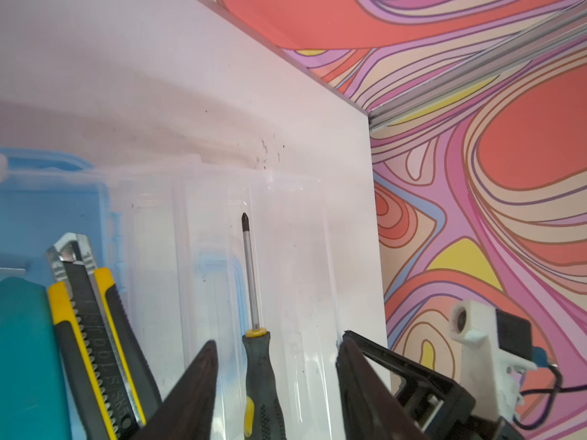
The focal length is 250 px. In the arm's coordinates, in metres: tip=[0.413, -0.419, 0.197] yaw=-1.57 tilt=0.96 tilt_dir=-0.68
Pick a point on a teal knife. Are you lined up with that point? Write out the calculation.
Teal knife: at (13, 343)
Going straight down, the gripper lands at: (142, 311)
Offset right in the picture ≈ -0.076 m
Offset up in the picture ≈ 0.001 m
Picture right, in the arm's axes = (cos(yaw), sin(yaw)) = (cos(-1.57), sin(-1.57)) = (0.001, -1.000)
Picture up, in the arm's axes = (-sin(yaw), cos(yaw)) = (1.000, 0.001)
Move = offset right * picture right + offset up * picture up = -0.076 * (0.001, -1.000) + 0.001 * (1.000, 0.001) = (0.001, 0.076) m
Target = tip + move = (0.413, -0.419) + (0.001, 0.076) = (0.414, -0.343) m
Length of the move = sqrt(0.001^2 + 0.076^2) = 0.076 m
Lined up (within 0.02 m)? 0.076 >= 0.02, so no
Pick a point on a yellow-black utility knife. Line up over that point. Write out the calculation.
Yellow-black utility knife: at (88, 305)
Going straight down, the gripper lands at: (142, 311)
Offset right in the picture ≈ -0.049 m
Offset up in the picture ≈ 0.015 m
Picture right, in the arm's axes = (cos(yaw), sin(yaw)) = (cos(-1.57), sin(-1.57)) = (0.001, -1.000)
Picture up, in the arm's axes = (-sin(yaw), cos(yaw)) = (1.000, 0.001)
Move = offset right * picture right + offset up * picture up = -0.049 * (0.001, -1.000) + 0.015 * (1.000, 0.001) = (0.015, 0.049) m
Target = tip + move = (0.413, -0.419) + (0.015, 0.049) = (0.428, -0.370) m
Length of the move = sqrt(0.015^2 + 0.049^2) = 0.051 m
Lined up before the move (within 0.02 m)? 0.051 >= 0.02, so no
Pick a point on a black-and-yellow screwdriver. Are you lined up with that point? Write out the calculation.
Black-and-yellow screwdriver: at (261, 373)
Going straight down, the gripper lands at: (142, 311)
Offset right in the picture ≈ 0.038 m
Offset up in the picture ≈ -0.026 m
Picture right, in the arm's axes = (cos(yaw), sin(yaw)) = (cos(-1.57), sin(-1.57)) = (0.001, -1.000)
Picture up, in the arm's axes = (-sin(yaw), cos(yaw)) = (1.000, 0.001)
Move = offset right * picture right + offset up * picture up = 0.038 * (0.001, -1.000) + (-0.026) * (1.000, 0.001) = (-0.026, -0.038) m
Target = tip + move = (0.413, -0.419) + (-0.026, -0.038) = (0.387, -0.457) m
Length of the move = sqrt((-0.026)^2 + (-0.038)^2) = 0.046 m
Lined up (within 0.02 m)? 0.046 >= 0.02, so no
